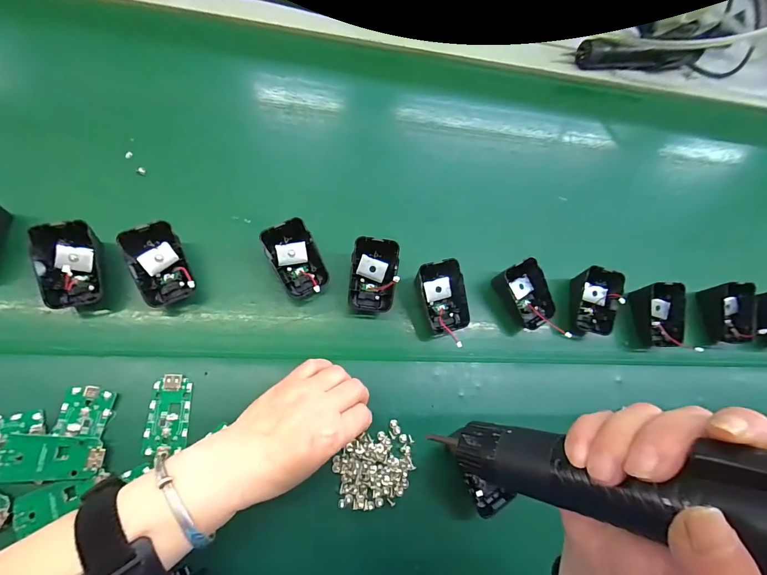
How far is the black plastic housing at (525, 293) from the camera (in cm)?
38.2
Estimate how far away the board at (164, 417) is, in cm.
30.0
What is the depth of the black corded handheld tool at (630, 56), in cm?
52.8
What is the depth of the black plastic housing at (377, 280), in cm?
35.4
